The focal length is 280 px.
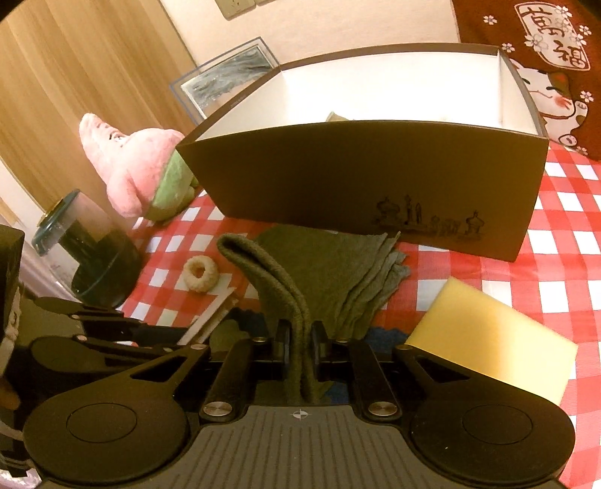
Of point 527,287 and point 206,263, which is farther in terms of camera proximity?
point 206,263

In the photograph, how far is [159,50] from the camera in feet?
1.465

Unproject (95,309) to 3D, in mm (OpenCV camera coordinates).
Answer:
(-178, 42, 196)

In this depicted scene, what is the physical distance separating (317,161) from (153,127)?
1.556 feet

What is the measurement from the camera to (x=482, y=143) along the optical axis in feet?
0.416

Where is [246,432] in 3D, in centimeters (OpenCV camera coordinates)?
(-1.1, 3.5, 4.9)

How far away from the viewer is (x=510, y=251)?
177 millimetres

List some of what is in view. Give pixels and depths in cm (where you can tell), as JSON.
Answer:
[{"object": "pink plush", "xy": [131, 166], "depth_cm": 33.7}, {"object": "olive cloth", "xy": [296, 297]}, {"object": "dark box", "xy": [375, 181], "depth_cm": 19.6}, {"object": "yellow sponge", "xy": [488, 331], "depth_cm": 13.7}, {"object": "cream fuzzy ring", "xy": [200, 273]}]

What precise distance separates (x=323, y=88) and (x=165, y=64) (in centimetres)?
39.6

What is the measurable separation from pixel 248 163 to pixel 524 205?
0.230m

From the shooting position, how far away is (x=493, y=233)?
17.5cm

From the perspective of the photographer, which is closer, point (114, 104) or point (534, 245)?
point (534, 245)

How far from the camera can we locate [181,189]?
395mm

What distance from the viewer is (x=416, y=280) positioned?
0.705ft

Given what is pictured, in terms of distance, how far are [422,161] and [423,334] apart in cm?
10.9

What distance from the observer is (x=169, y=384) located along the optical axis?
2.46 inches

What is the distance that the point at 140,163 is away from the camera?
13.48 inches

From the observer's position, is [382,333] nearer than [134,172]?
Yes
